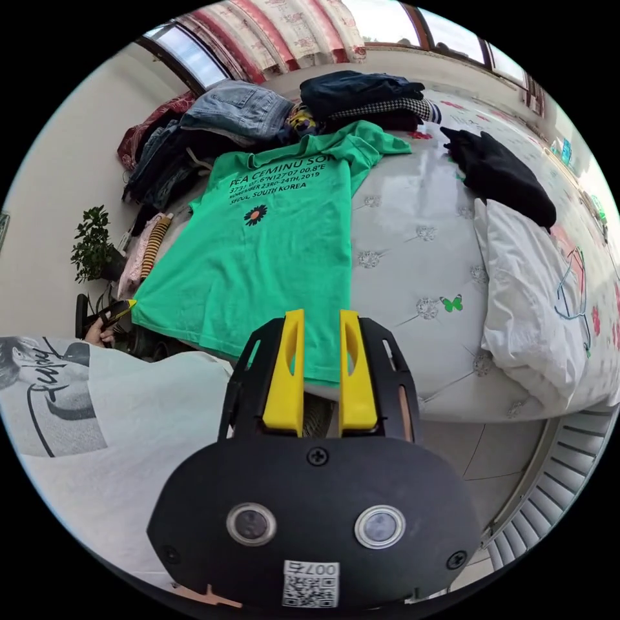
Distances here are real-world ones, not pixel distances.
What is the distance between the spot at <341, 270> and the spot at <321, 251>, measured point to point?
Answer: My estimate is 5 centimetres.
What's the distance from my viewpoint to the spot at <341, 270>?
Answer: The camera is 29 centimetres from the spot at <341, 270>.
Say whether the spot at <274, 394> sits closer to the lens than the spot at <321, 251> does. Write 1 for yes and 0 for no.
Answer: 1
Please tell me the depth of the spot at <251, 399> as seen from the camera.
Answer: I'd say 7 centimetres.
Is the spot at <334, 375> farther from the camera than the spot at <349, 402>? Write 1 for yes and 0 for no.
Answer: 1
